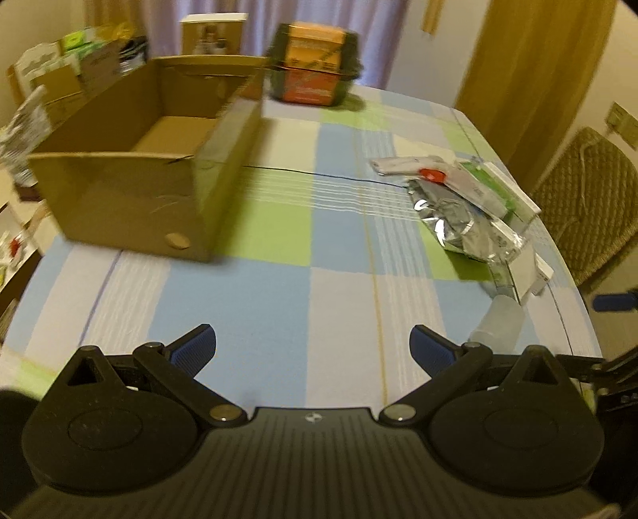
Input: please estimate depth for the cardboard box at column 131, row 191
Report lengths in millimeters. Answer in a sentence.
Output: The distance between the lens and the cardboard box at column 131, row 191 is 224 mm.
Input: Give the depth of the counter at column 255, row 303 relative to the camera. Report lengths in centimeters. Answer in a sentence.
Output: Measured from the camera, the counter at column 255, row 303 is 27.9 cm away.
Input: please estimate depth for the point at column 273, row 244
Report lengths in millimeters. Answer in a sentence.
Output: The distance between the lens and the point at column 273, row 244 is 331 mm.
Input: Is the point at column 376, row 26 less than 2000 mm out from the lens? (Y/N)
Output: Y
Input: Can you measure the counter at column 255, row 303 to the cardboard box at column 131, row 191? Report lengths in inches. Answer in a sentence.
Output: A string stretched from the counter at column 255, row 303 to the cardboard box at column 131, row 191 would measure 6.2 in.
